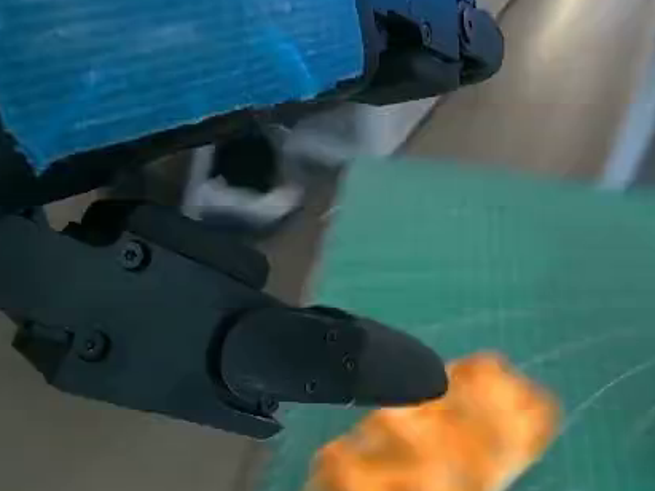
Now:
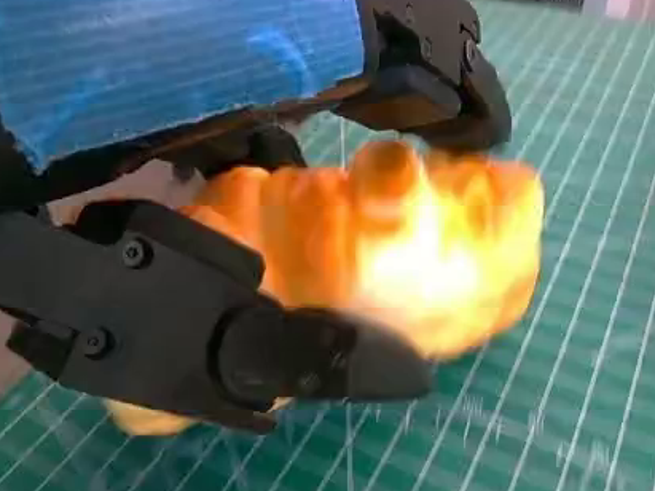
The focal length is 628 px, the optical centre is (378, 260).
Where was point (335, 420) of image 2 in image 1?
out of view
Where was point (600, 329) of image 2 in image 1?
hidden
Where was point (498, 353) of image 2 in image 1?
hidden
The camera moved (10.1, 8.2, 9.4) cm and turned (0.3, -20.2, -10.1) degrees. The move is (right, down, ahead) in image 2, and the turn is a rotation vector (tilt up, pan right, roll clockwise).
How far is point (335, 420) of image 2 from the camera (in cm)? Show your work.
Same point in image 1: out of view, so can't triangulate
Depth by eye ≈ 15.0 cm
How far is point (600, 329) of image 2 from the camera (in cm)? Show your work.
Same point in image 1: hidden, so can't triangulate
Depth by eye ≈ 16.9 cm
